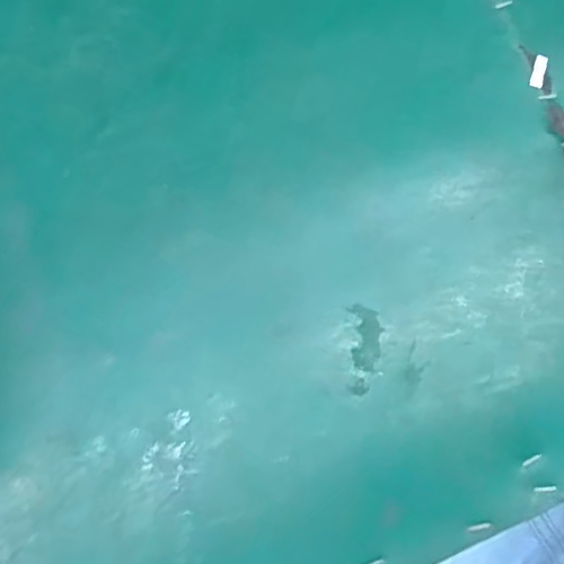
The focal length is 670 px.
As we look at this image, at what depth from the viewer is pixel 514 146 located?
0.34m

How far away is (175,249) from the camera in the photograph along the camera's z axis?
14.02 inches

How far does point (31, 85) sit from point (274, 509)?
0.26m

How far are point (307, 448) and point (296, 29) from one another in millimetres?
222

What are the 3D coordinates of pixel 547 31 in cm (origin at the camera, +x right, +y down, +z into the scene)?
(14.8, -14.0, 34.4)

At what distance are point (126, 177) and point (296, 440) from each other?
16.3cm

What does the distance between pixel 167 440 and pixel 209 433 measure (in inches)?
0.77

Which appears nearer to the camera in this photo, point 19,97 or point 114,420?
point 114,420

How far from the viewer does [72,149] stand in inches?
14.61

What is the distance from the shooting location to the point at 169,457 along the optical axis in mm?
339

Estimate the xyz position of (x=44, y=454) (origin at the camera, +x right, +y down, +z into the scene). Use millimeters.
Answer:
(-109, 79, 345)

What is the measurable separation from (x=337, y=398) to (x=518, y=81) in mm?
193

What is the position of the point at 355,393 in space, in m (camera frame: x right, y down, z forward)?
(0.036, 0.053, 0.329)

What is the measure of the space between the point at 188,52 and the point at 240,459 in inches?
8.54

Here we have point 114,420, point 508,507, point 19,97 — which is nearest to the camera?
point 508,507

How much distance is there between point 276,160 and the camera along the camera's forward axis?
1.162 ft

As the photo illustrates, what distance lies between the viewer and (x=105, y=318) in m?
0.35

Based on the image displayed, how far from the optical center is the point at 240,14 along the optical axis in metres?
0.37

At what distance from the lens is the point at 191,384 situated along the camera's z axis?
0.34 metres

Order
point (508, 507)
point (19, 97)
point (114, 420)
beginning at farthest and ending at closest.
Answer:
point (19, 97)
point (114, 420)
point (508, 507)

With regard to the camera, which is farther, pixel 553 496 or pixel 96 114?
pixel 96 114

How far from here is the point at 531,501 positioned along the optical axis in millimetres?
313

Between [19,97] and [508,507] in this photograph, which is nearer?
[508,507]
